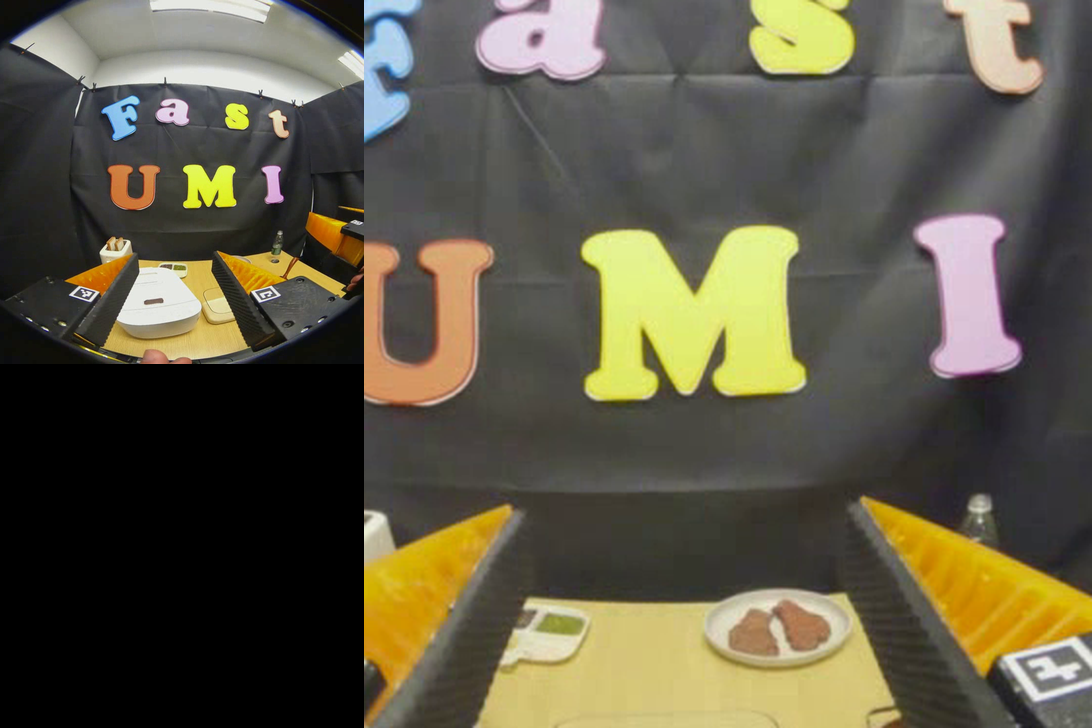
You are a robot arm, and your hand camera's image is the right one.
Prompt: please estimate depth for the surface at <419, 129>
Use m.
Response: ~0.906 meters

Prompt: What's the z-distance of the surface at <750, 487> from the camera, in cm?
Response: ~99.8 centimeters

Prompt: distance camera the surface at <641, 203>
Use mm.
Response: ~978 millimeters

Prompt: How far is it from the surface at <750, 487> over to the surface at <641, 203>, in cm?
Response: ~55.2 centimeters

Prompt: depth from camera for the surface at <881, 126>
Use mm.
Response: ~1012 millimeters

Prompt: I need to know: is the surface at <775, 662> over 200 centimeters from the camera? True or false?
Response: false

